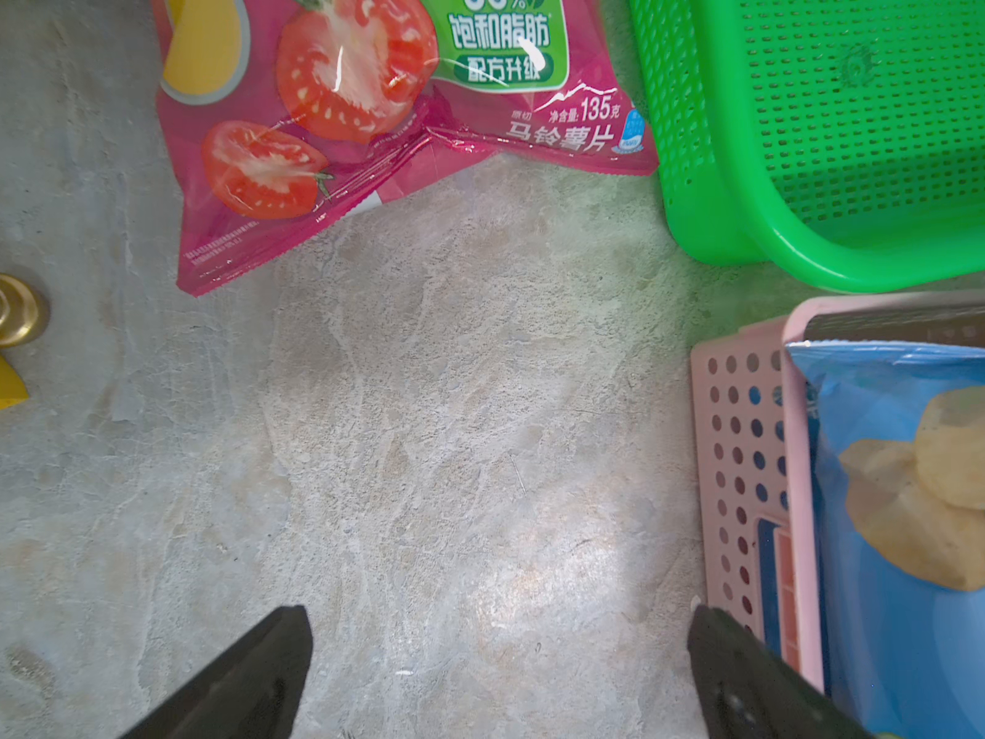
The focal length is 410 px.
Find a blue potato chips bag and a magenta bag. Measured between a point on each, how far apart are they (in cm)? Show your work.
Blue potato chips bag: at (963, 437), depth ≈ 13.7 cm
Magenta bag: at (327, 103), depth ≈ 13.7 cm
Offset across the image ≈ 23.6 cm
Depth offset = 13.7 − 13.7 = 0.0 cm
Distance = √(offset across the image² + depth offset²) = √(23.6² + 0.0²) = 23.6 cm
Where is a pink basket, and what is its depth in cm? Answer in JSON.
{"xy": [749, 432], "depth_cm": 19.5}
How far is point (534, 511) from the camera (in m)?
0.233
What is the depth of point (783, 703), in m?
0.065
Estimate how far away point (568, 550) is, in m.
0.237
